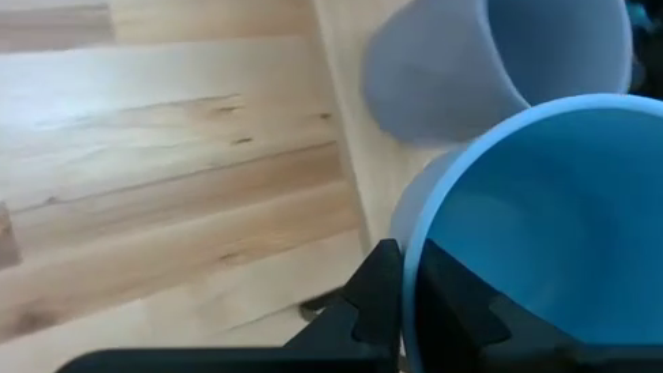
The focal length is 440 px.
What's the distance to point (169, 312) from the camera position?
[a] 1.18 m [b] 0.32 m [c] 0.62 m

b

What is the true 3D distance from point (264, 12) to point (601, 203)?
[a] 0.18 m [b] 0.31 m [c] 0.56 m

b

Hey, which is nearer the camera, point (567, 311) or point (316, 183)?
[a] point (567, 311) [b] point (316, 183)

a

Given point (170, 248) and point (601, 203), return the one closer to the camera.
[a] point (601, 203) [b] point (170, 248)

a

